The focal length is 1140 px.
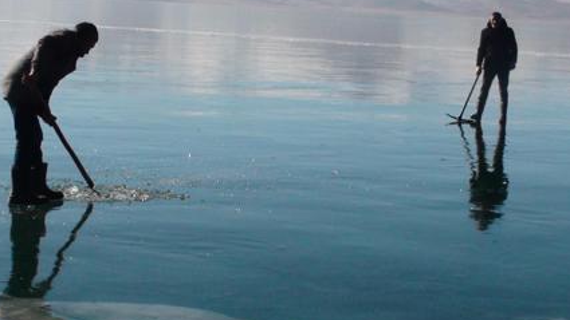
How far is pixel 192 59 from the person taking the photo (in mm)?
28957

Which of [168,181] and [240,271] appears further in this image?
[168,181]

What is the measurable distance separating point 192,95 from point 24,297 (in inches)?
485

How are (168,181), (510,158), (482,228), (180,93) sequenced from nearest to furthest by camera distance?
(482,228) → (168,181) → (510,158) → (180,93)

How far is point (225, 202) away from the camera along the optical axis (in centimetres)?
935

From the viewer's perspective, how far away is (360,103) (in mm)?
18462

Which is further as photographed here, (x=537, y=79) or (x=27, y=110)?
(x=537, y=79)

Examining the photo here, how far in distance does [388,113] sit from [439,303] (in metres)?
10.9

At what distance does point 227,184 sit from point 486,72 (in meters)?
6.98

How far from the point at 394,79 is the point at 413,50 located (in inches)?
701

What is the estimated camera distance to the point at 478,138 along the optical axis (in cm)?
1464

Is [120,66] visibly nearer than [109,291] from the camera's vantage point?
No

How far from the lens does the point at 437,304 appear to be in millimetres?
6436

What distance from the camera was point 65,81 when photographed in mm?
20169

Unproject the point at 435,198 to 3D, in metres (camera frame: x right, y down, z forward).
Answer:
(1.30, 0.34, 9.91)

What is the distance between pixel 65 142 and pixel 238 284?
9.51 ft

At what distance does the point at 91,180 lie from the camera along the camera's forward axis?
1005 centimetres

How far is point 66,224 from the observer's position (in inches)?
328

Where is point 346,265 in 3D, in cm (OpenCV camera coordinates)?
(39, 68, 732)

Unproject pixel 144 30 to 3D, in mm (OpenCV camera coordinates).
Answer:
(-6337, -5855, 51513)

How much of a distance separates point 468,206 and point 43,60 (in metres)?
3.67

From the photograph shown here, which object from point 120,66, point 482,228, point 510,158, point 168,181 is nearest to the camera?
point 482,228

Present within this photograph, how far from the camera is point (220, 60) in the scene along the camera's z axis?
28782 millimetres
